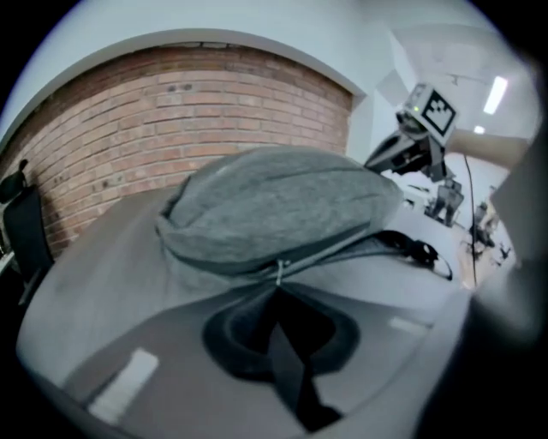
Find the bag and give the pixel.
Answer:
(275,205)

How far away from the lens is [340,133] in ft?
2.501

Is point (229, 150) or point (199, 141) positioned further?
point (229, 150)

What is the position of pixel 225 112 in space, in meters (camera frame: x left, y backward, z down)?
(0.217, -0.452, -0.476)

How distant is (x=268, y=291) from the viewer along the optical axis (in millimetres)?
92

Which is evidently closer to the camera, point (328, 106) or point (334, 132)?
point (328, 106)

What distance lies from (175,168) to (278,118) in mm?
554

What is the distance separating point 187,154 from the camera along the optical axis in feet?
1.519

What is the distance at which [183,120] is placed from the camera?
1.281 feet

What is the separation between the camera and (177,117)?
1.225 feet

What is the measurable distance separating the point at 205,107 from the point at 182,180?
338 millimetres

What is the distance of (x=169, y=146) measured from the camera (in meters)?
0.412

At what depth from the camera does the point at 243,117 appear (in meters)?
0.493

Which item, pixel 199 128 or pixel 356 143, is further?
pixel 356 143

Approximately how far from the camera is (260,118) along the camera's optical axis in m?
0.529

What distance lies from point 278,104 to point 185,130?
0.466 m

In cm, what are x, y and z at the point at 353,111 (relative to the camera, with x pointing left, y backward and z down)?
(-58.1, -69.1, -79.8)

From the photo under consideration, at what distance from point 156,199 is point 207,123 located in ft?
1.249
